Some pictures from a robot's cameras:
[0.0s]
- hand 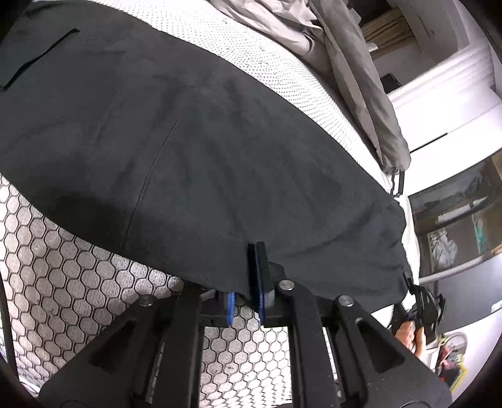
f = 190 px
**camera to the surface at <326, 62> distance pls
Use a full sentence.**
The camera depth at the surface at <326, 62> is 47.0 centimeters.

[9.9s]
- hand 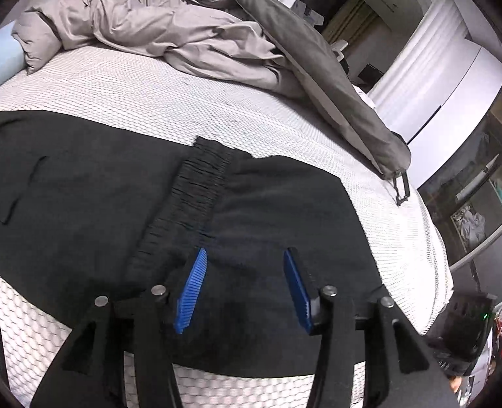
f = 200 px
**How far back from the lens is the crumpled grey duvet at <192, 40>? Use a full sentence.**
The estimated depth of the crumpled grey duvet at <192, 40> from the camera is 41.1 centimeters.

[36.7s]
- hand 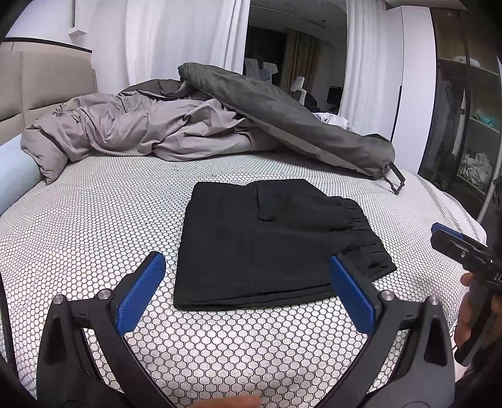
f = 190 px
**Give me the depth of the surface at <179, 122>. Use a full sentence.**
In camera coordinates, the surface at <179, 122> has a depth of 67.3 centimeters.

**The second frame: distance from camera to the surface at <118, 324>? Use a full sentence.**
The surface at <118, 324> is at a depth of 5.5 centimeters.

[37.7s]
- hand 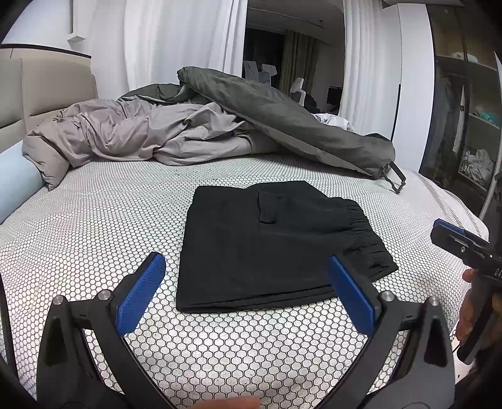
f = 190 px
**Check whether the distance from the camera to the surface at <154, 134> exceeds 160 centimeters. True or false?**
False.

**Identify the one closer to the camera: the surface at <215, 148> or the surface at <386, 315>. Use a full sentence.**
Looking at the surface at <215, 148> and the surface at <386, 315>, what sits nearer the lens is the surface at <386, 315>.

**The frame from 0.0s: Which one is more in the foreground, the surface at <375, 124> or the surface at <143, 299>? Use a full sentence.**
Between the surface at <375, 124> and the surface at <143, 299>, the lens is nearest to the surface at <143, 299>.

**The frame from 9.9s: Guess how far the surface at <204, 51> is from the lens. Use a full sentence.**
The surface at <204, 51> is at a depth of 43.6 centimeters.

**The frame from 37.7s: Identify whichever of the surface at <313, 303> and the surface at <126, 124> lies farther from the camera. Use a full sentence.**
Of the surface at <313, 303> and the surface at <126, 124>, the camera is farther from the surface at <126, 124>.

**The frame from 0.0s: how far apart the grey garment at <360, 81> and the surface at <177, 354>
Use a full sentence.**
The surface at <177, 354> lies at a distance from the grey garment at <360, 81> of about 64.0 centimeters.

